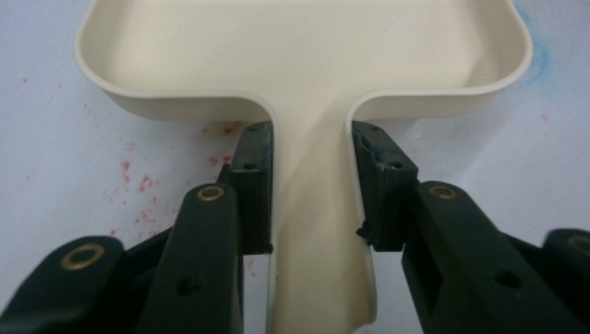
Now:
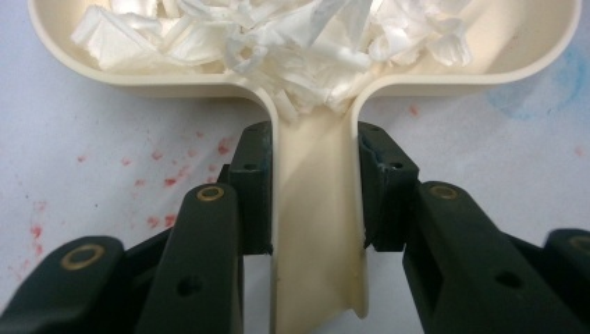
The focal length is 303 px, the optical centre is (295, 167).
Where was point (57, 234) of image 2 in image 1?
[140, 168]
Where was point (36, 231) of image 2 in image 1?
[125, 166]
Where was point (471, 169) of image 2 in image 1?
[460, 128]
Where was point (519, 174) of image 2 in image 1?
[499, 133]
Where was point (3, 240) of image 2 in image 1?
[100, 171]
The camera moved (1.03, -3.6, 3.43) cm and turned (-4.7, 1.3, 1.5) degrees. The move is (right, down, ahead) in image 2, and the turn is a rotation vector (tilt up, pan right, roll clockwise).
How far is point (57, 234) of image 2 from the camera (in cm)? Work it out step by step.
Match in image 1: (140, 168)
Lens distortion: small
Without the rotation = (140, 168) rotated by (4.7, -1.3, -1.5) degrees = (131, 147)
Disparity in y = 147 - 234 = -87 px
Pixels from centre = 147 - 167 = -20 px
Depth = (focal length * move down - pixels from centre * move ahead) / disparity = (303 * (-3.6) - (-20) * 3.43) / (-87) = (-1090.8 - (-68.6)) / (-87) = -1022.2 / (-87) = 11.7 cm
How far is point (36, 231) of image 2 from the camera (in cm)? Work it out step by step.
Match in image 1: (125, 166)
Lens distortion: small
Without the rotation = (125, 166) rotated by (4.7, -1.3, -1.5) degrees = (115, 146)
Disparity in y = 146 - 231 = -85 px
Pixels from centre = 146 - 167 = -21 px
Depth = (focal length * move down - pixels from centre * move ahead) / disparity = (303 * (-3.6) - (-21) * 3.43) / (-85) = (-1090.8 - (-72.03)) / (-85) = -1018.77 / (-85) = 12.0 cm
